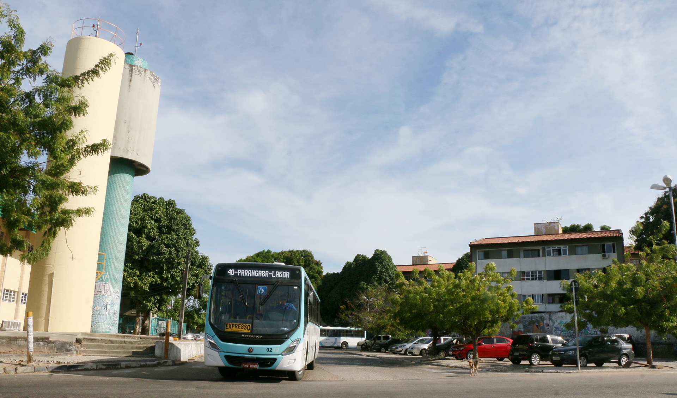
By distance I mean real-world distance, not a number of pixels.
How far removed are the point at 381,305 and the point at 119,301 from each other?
25548 mm

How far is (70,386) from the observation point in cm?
996

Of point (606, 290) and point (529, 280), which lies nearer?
point (606, 290)

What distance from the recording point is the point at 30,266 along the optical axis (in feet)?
86.6

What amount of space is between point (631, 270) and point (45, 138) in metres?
23.9

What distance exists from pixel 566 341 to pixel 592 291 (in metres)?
3.97

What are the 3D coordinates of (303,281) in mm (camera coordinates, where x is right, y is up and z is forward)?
(-904, -2133, 13156)

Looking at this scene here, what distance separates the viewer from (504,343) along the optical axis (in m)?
28.4

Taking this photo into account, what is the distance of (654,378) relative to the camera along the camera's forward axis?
15.7 meters

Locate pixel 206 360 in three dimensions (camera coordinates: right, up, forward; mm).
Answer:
(-3127, -3812, 11977)

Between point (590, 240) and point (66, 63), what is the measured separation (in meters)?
42.0

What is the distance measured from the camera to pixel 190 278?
120 feet

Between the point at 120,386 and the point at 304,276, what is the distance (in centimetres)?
508

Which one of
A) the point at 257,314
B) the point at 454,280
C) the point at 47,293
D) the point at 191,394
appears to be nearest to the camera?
the point at 191,394

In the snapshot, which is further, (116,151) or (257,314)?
(116,151)

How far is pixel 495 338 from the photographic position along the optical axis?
28453 mm

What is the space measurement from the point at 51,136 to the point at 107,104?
484 inches

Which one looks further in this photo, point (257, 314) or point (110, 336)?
point (110, 336)

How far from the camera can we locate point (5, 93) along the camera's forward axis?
1210 centimetres

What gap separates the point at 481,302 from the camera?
2303cm

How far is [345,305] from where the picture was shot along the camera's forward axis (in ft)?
184

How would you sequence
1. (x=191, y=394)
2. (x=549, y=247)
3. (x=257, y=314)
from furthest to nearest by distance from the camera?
(x=549, y=247), (x=257, y=314), (x=191, y=394)

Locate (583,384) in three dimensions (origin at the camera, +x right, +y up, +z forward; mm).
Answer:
(6704, -5063, 13844)
